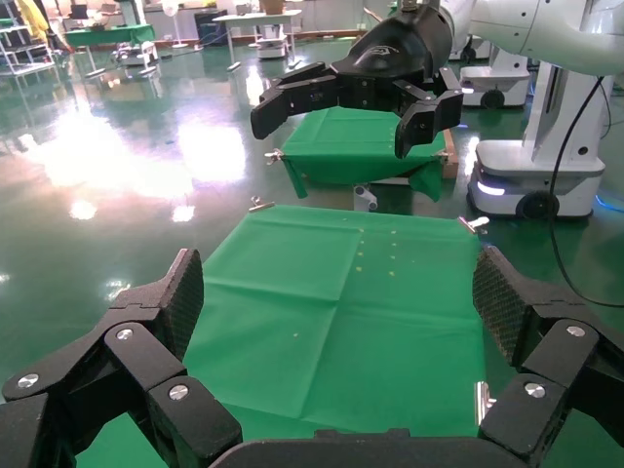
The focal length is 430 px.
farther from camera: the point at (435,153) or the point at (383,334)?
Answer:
The point at (435,153)
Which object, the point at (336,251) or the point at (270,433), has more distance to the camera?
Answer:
The point at (336,251)
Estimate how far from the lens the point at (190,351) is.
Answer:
Roughly 69.6 centimeters
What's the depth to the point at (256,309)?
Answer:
Roughly 78.0 centimeters
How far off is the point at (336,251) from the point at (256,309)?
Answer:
Roughly 24.2 centimeters
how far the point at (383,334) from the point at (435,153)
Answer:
Roughly 86.5 centimeters
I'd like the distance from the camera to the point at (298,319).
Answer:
Roughly 76.2 centimeters
